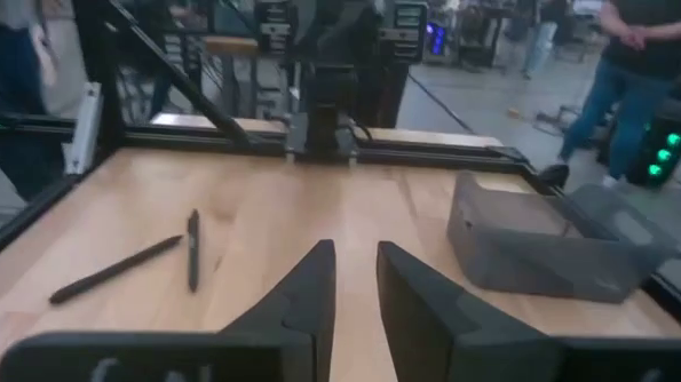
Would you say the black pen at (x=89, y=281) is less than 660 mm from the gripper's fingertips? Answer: Yes.
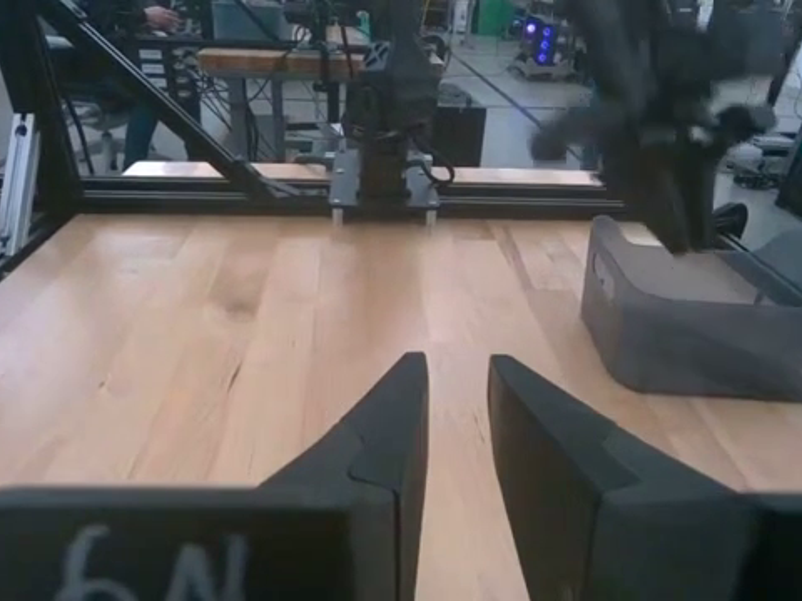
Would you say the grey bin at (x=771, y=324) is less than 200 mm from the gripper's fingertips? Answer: No.
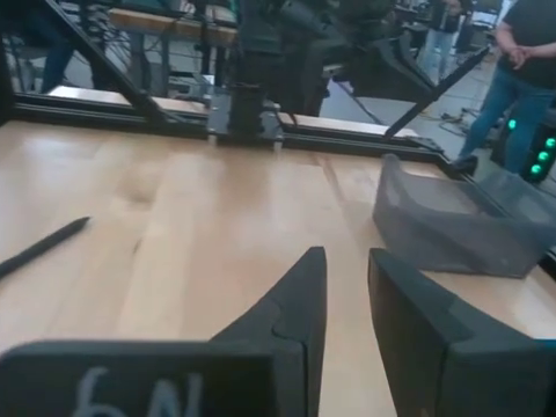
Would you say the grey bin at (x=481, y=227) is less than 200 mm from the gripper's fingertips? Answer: No.
